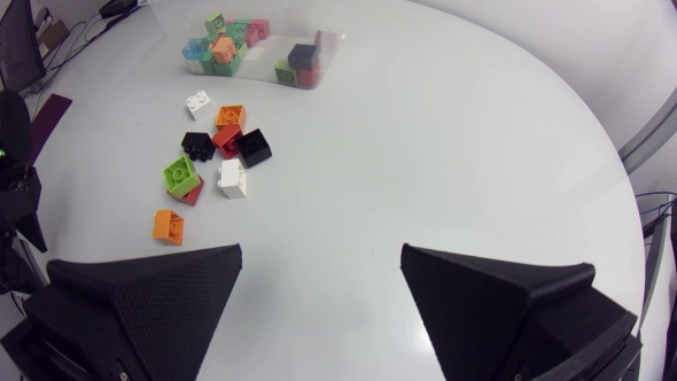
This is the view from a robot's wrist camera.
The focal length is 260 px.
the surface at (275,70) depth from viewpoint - 12.6 in.
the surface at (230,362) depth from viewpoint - 7.8 in.
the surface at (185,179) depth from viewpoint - 9.3 in.
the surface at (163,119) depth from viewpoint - 12.5 in.
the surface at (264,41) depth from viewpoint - 10.7 in.
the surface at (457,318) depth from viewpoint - 2.6 in.
